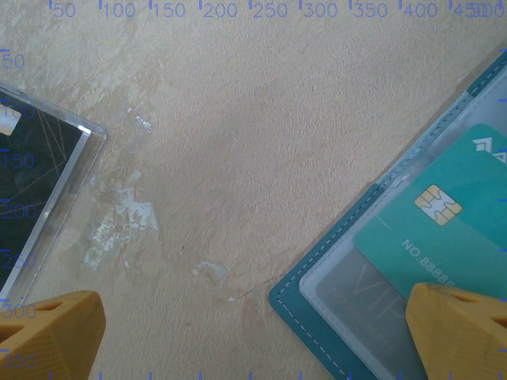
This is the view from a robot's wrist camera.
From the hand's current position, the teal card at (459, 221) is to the right.
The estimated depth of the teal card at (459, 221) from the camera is 4 inches.
